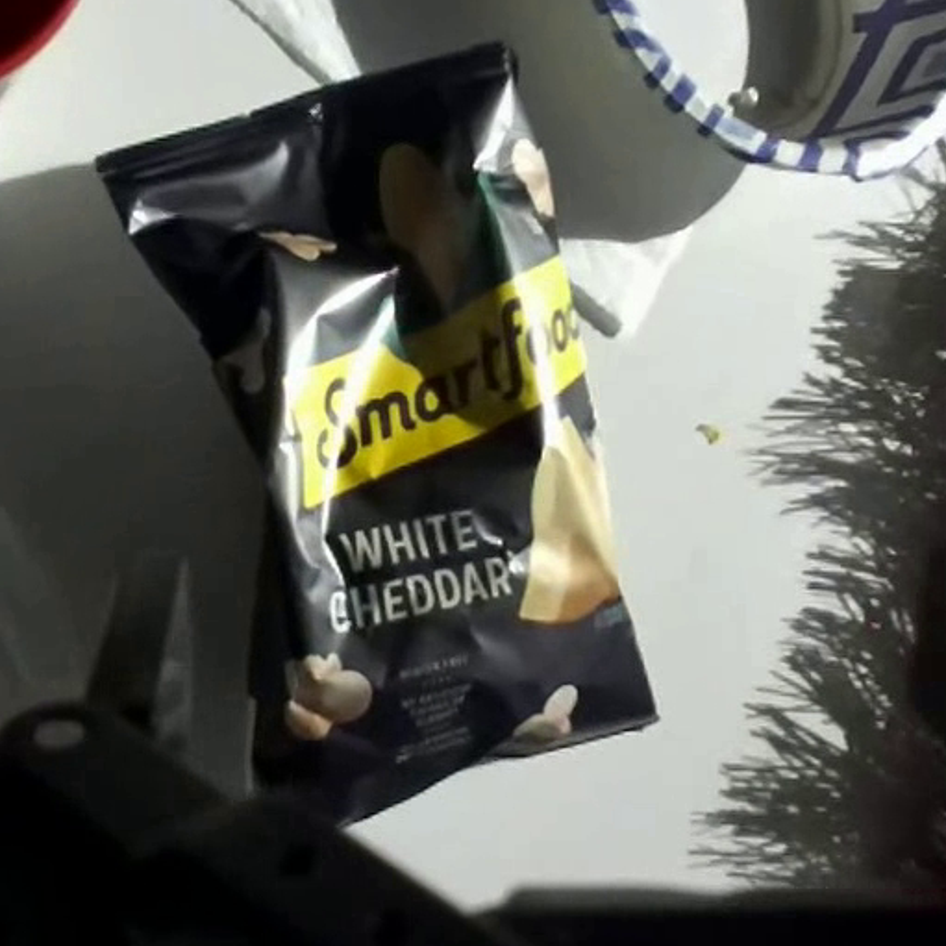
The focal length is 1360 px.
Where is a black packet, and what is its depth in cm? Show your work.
Position in the image: (404, 437)
Edge pixels: (303, 95), (478, 763)
Size in the image = √((478 − 303)² + (763 − 95)²) = 691 px
Actual size ≈ 15.3 cm
Depth = focal length × actual size / size in the image = 1360 × 15.3 / 691 = 30.1 cm
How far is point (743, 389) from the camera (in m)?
0.40
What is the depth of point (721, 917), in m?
0.10
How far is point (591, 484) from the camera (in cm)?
30.7
